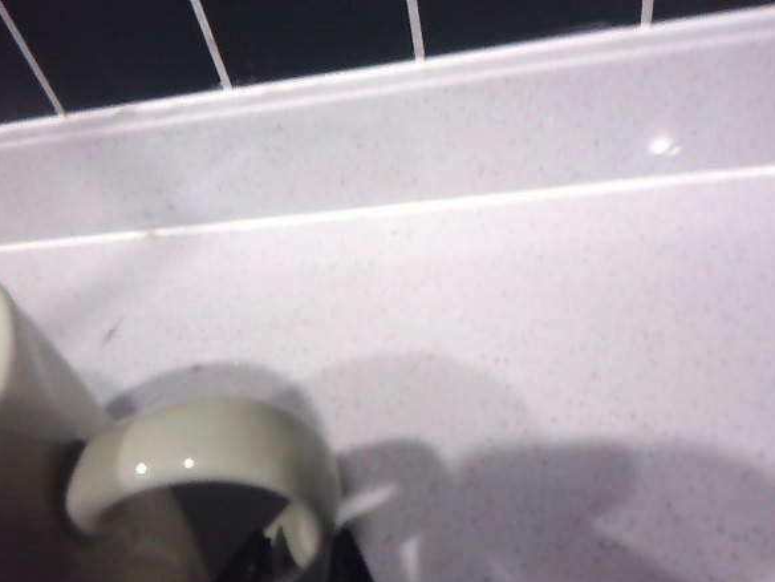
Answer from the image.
- How far to the left or right of where the gripper is pointing is the pale off-white dimpled ceramic mug @ 13,574 in centimeters? Positive means right.
= -4.0
